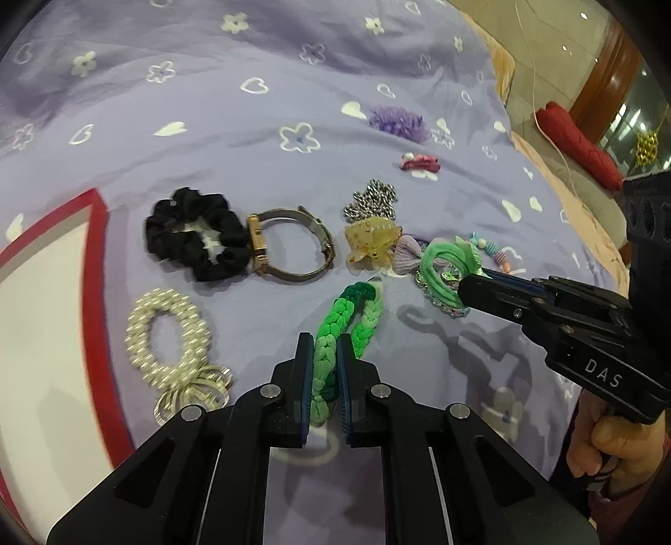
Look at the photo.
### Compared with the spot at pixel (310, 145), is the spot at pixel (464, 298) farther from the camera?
no

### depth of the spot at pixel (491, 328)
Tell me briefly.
I'd say 17.5 cm.

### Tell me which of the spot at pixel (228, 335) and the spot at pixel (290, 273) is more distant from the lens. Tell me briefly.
I'd go with the spot at pixel (290, 273).

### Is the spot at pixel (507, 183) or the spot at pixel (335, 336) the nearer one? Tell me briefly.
That's the spot at pixel (335, 336).

